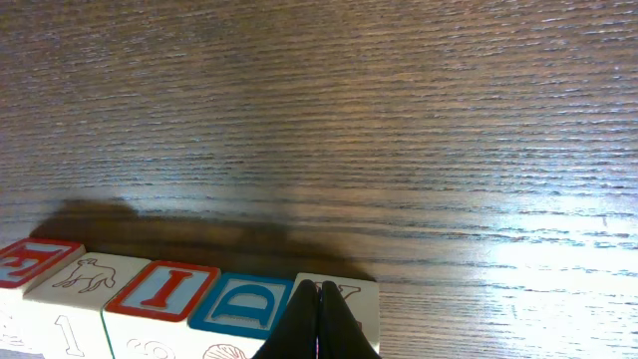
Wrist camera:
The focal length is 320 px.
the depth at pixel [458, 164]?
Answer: It's about 0.100 m away.
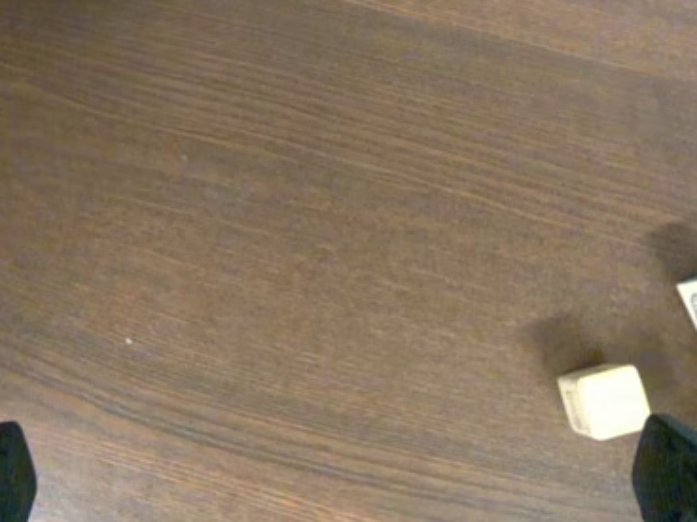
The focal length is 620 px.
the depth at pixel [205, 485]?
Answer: It's about 0.325 m away.
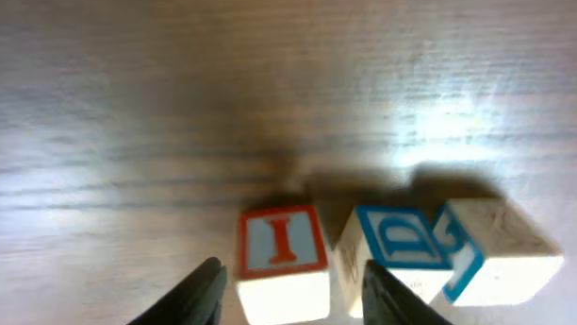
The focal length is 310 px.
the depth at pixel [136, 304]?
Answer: It's about 0.144 m away.
